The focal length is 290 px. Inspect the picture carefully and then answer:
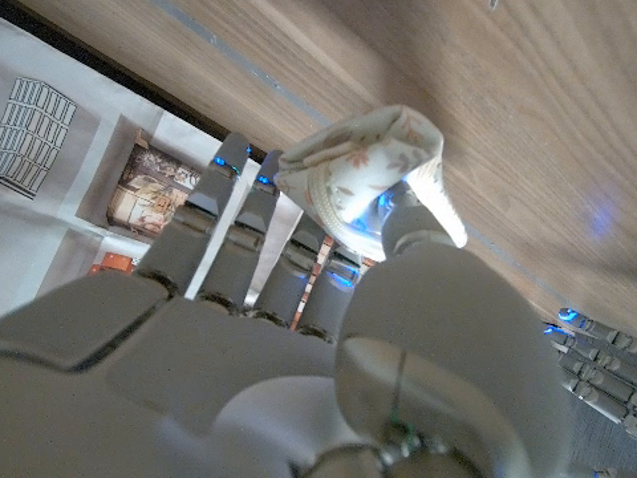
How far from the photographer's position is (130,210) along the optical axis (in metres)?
0.424

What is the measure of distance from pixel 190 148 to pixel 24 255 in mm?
247

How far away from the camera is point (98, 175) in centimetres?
40.9

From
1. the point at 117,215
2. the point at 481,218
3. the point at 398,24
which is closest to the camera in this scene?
the point at 398,24

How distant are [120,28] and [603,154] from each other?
43.4 centimetres

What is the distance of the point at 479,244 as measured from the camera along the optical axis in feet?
1.481

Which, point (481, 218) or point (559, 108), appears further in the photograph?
point (481, 218)

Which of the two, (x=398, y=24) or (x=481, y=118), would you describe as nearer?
(x=398, y=24)

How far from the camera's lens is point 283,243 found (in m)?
0.513

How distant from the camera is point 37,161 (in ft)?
1.271

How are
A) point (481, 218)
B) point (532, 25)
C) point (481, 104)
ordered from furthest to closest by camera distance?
point (481, 218)
point (481, 104)
point (532, 25)

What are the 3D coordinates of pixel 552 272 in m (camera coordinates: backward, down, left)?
(-0.422, 0.045, -0.334)

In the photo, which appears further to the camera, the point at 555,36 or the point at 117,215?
the point at 117,215

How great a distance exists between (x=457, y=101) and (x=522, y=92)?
3.8cm

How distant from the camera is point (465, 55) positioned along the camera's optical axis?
16.4 cm

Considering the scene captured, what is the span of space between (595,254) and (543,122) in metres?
0.220

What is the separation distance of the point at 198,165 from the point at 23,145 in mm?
212

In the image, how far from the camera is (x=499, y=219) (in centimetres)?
33.8

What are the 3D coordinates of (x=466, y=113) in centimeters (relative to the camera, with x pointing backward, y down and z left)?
(-20.5, -8.0, -10.2)

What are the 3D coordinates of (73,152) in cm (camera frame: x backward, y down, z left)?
(-39.9, -10.8, 33.2)

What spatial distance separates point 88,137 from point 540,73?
49.8 cm

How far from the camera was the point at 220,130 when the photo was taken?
462mm

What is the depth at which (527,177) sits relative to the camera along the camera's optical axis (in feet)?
0.792
